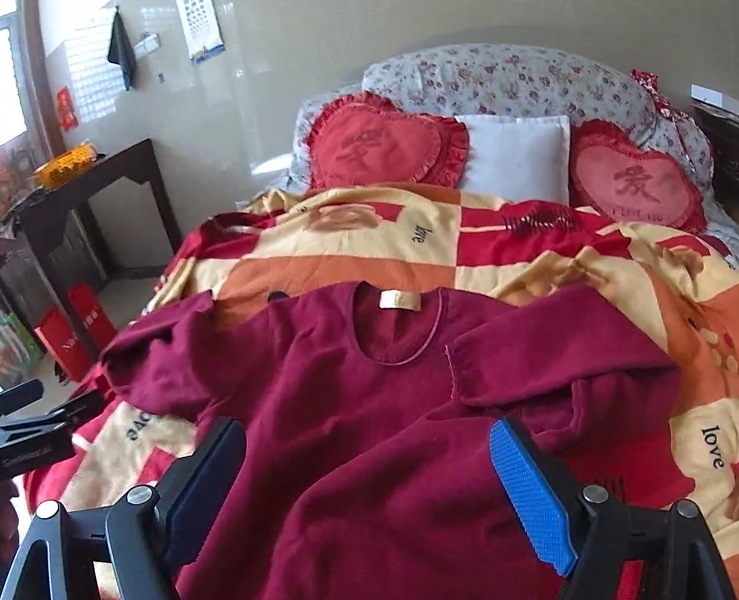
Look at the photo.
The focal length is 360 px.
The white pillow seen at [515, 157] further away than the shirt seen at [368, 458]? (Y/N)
Y

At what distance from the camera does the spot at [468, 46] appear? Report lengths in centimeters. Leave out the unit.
82.9

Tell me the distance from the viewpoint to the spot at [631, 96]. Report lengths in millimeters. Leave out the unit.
703

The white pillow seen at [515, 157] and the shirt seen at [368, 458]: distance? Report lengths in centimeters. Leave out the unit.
76.6

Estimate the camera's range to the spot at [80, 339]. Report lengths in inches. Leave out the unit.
46.1

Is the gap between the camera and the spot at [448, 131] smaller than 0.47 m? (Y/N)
N

